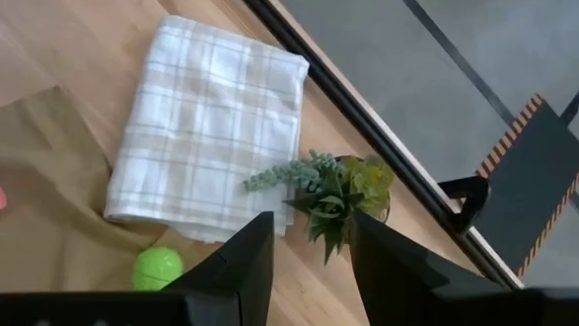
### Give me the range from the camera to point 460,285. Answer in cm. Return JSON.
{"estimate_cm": 5.9}

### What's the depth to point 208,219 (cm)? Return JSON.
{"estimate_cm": 35.6}

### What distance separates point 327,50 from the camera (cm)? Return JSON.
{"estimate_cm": 152.4}

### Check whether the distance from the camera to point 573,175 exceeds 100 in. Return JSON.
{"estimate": false}

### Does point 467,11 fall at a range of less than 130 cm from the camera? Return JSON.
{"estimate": false}

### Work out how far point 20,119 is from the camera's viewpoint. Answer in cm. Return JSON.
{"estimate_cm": 33.9}

